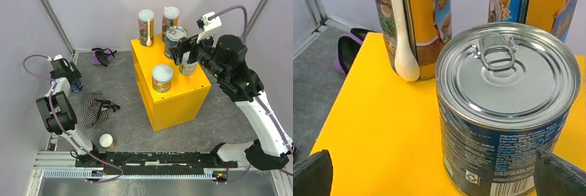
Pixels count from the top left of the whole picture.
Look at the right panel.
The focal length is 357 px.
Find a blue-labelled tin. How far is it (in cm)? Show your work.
Position in the image: (507, 116)
Opposite edges: (440, 118), (571, 106)
Size in the image = √((571 − 440)² + (118 − 106)²) = 132 px
Real size ≈ 7.7 cm
Depth = focal length × real size ÷ size in the image = 357 × 7.7 ÷ 132 = 20.8 cm
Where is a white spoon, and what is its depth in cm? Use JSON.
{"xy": [406, 64], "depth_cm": 32.5}
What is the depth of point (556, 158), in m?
0.131
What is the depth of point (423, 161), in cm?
30.7
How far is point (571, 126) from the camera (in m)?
0.318
